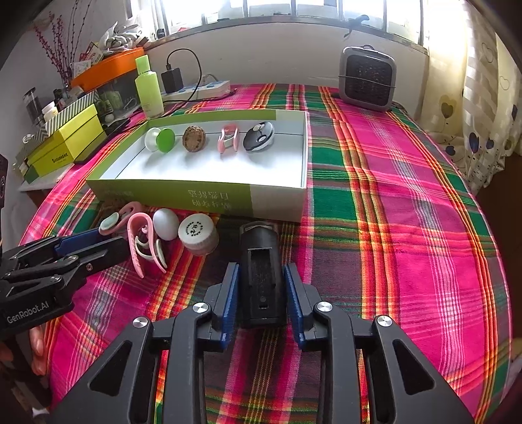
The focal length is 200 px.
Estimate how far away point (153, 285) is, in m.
0.129
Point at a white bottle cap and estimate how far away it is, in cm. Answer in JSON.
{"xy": [198, 236], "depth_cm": 13.3}
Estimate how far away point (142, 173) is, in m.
0.219
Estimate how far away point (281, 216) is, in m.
0.152
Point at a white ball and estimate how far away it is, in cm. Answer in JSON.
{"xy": [165, 221], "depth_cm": 14.0}
